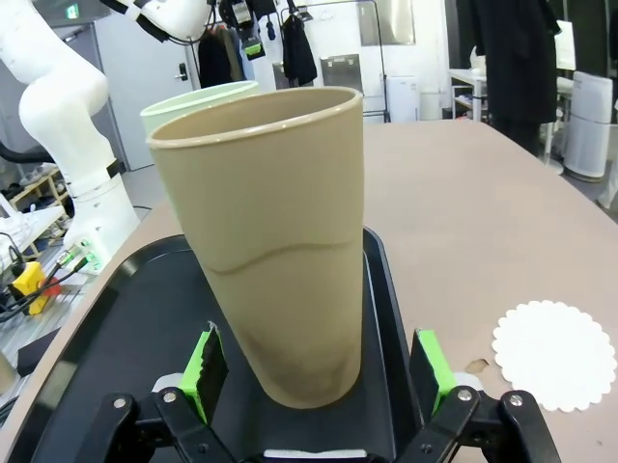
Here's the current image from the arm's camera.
1. For the log: distance between the tan cup located at (274, 250) and the scalloped white coaster located at (554, 355)?
Around 19.6 cm, point to point.
2. Checking: how far is the scalloped white coaster located at (554, 355) from my camera right now?
Roughly 18.3 cm from the viewpoint.
3. Next: the spot at pixel (527, 265) or the tan cup located at (274, 250), which is closer to the camera?
The tan cup located at (274, 250) is the nearer one.
4. Is it more than 100 cm from the camera to the spot at pixel (442, 28)?
yes
5. How far does the camera sit from the spot at pixel (496, 423)?
Maybe 8.2 cm.
